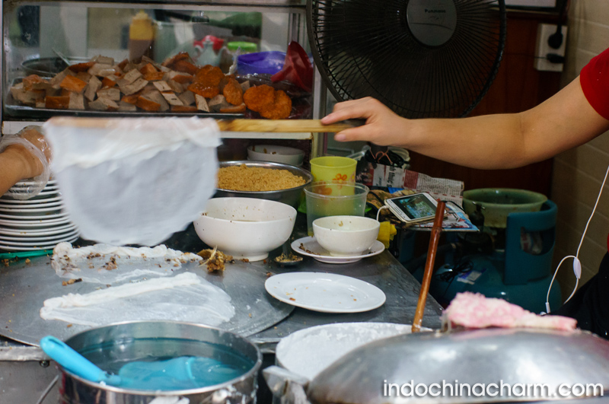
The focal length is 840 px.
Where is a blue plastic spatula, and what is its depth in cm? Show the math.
Position in the image: (145, 370)
Edge pixels: (40, 347), (238, 376)
Size in the image = sqrt((238 - 40)^2 + (376 - 347)^2) = 200 px
Actual size: about 25.0 cm
Depth = focal length * actual size / size in the image = 840 * 25.0 / 200 = 105.0 cm
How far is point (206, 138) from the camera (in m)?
1.28
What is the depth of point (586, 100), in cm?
141.9
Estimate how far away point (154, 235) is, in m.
1.27
